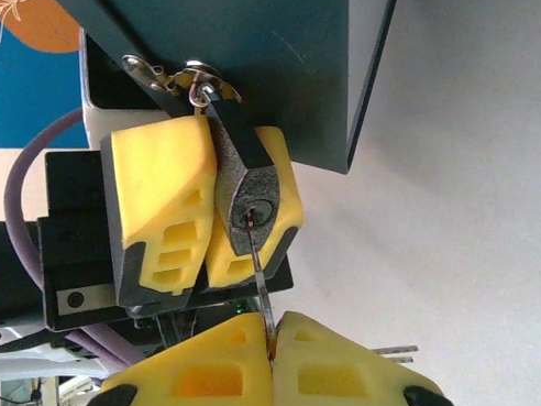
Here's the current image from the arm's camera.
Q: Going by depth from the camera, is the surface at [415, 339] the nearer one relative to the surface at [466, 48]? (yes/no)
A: no
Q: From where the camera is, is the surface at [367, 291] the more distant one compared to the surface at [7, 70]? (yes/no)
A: no
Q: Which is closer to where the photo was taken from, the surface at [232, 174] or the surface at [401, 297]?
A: That would be the surface at [232, 174].
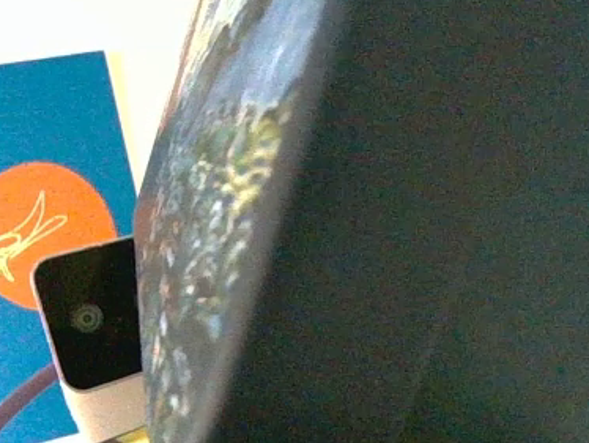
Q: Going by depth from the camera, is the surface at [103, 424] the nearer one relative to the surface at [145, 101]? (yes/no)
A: yes
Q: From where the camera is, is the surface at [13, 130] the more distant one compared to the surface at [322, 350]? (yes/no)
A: yes
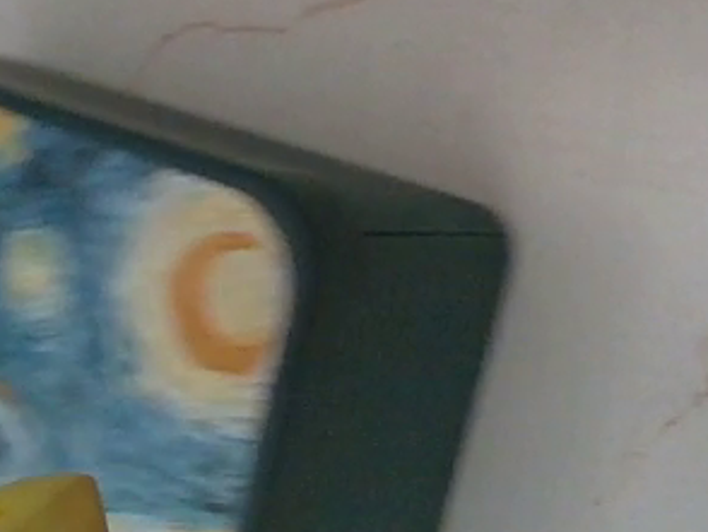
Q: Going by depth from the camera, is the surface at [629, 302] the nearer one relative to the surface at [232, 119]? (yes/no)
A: yes
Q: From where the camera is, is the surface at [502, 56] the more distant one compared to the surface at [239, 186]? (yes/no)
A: yes
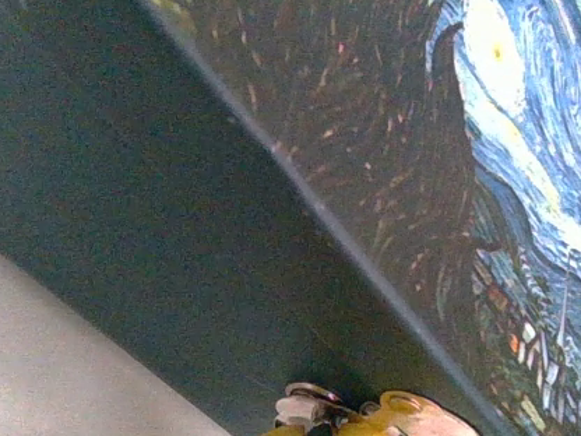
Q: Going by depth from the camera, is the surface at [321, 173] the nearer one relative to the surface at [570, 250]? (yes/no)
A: yes
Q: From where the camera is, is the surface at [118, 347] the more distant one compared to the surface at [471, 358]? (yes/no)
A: yes
